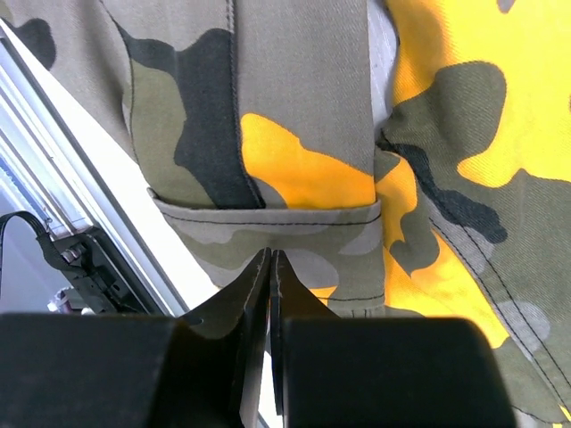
Give me the range from the camera to the trousers seen at column 294, row 232. 15cm
hmm, the trousers seen at column 294, row 232... left of my hand or right? right
